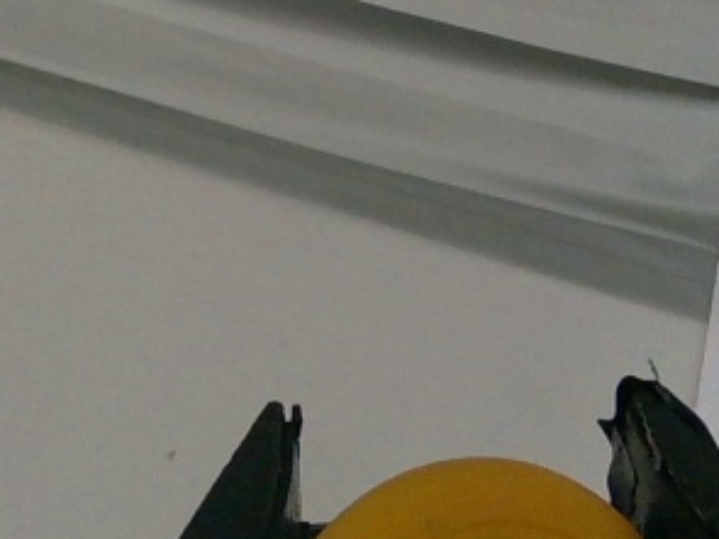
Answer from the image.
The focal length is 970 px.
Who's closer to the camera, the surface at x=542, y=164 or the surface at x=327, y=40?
the surface at x=327, y=40
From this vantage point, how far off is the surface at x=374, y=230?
about 86.1 cm
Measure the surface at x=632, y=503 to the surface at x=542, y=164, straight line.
about 71.3 cm
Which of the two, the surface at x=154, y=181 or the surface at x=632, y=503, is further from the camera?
the surface at x=154, y=181
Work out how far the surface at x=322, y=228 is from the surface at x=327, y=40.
about 22.8 cm
